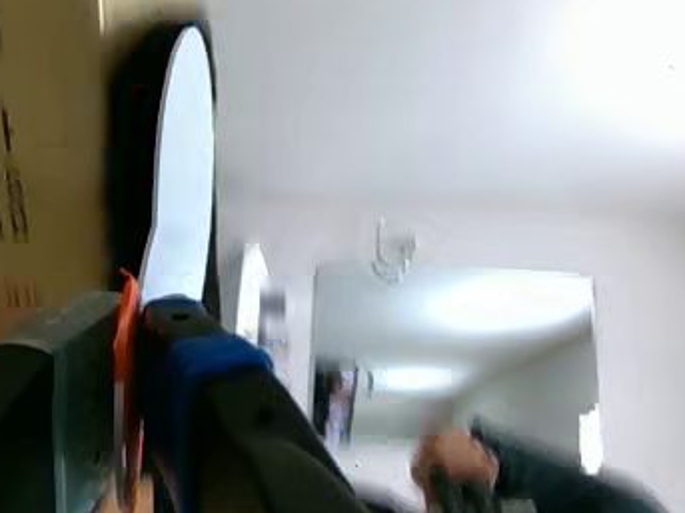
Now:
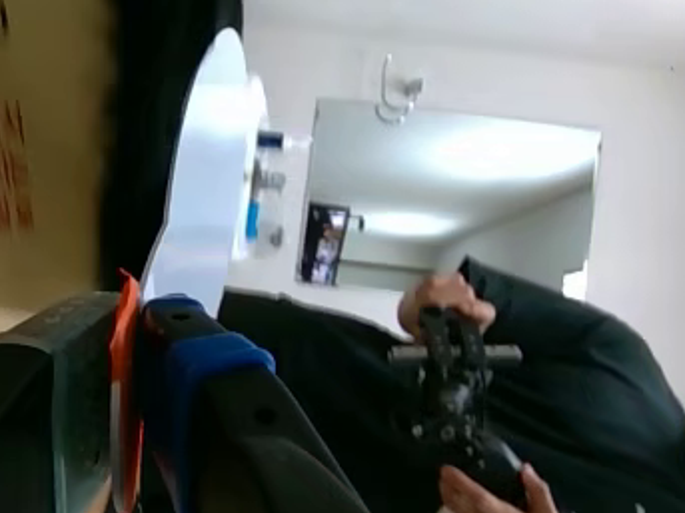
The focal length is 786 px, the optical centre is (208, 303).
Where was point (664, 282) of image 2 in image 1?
[678, 422]
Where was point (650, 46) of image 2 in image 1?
[627, 197]
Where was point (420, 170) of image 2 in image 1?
[421, 325]
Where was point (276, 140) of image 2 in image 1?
[278, 303]
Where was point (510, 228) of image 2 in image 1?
[517, 378]
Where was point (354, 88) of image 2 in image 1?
[350, 251]
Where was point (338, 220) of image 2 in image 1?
[347, 375]
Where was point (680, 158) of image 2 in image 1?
[673, 299]
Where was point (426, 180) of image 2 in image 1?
[429, 335]
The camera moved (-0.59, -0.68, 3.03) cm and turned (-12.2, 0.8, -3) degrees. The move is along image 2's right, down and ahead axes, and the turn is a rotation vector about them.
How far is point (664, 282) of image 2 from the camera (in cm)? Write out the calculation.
Match in image 1: (678, 422)
Lens distortion: too large to triangulate
Estimated depth ≈ 228.3 cm
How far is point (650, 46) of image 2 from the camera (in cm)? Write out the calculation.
Match in image 1: (627, 197)
Lens distortion: too large to triangulate
Estimated depth ≈ 215.0 cm
